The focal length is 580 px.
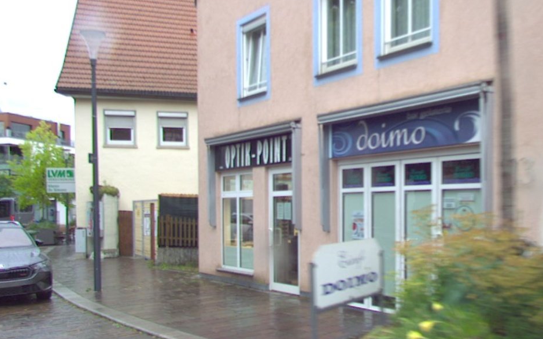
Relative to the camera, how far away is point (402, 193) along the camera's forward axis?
8.13 metres

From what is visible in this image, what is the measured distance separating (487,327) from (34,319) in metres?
7.53

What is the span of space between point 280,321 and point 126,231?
11.1 meters

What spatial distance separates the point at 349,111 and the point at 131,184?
14304 mm

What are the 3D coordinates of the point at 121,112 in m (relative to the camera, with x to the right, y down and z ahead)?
(-5.41, -1.96, 21.91)

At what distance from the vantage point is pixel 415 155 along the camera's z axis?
25.6 ft

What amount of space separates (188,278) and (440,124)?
9.93 metres

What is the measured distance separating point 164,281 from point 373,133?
385 inches

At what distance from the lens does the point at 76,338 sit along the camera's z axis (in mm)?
20882

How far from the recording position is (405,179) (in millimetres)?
8125

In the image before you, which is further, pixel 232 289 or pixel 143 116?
pixel 143 116

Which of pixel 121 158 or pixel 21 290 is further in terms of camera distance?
pixel 121 158

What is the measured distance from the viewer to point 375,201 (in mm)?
8614

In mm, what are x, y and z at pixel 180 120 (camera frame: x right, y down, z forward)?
(-3352, -1724, 22193)

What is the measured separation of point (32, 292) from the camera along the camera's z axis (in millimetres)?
10465

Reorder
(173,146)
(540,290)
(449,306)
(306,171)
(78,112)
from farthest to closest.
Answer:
(173,146), (78,112), (306,171), (449,306), (540,290)

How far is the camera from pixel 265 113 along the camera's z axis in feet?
36.4

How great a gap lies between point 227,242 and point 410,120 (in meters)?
5.87

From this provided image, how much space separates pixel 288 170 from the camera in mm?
10211

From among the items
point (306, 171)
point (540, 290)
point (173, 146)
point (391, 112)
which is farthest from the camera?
point (173, 146)

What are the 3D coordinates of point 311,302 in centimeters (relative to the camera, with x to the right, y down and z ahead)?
(69, 219, 962)

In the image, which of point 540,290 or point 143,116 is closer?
point 540,290

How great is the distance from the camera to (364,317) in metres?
8.71
